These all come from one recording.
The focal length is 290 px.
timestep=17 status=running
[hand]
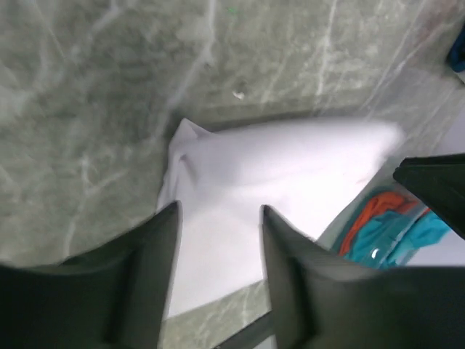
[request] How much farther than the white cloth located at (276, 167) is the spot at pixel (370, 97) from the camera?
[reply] About 3.5 inches
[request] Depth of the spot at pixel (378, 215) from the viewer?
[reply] About 21.5 inches
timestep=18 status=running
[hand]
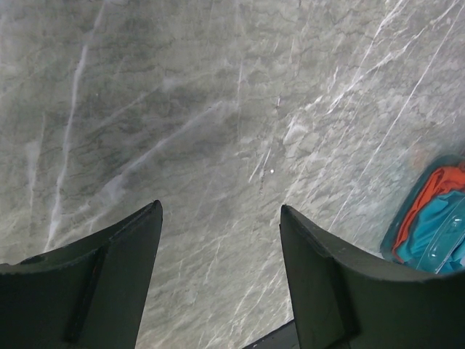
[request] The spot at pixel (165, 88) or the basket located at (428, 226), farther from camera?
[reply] The basket located at (428, 226)
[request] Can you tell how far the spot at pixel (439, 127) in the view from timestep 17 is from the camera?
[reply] About 21.7 inches
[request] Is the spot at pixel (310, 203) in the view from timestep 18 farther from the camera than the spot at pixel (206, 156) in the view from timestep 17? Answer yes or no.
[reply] Yes
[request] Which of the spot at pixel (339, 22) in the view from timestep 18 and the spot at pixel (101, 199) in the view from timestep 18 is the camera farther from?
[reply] The spot at pixel (339, 22) in the view from timestep 18
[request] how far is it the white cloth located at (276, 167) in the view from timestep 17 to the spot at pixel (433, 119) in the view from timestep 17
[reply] About 16.9 inches
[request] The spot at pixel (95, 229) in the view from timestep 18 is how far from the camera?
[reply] About 6.6 inches
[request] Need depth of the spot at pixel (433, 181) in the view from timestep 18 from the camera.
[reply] About 17.2 inches
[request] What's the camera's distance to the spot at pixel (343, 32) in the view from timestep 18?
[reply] About 8.0 inches
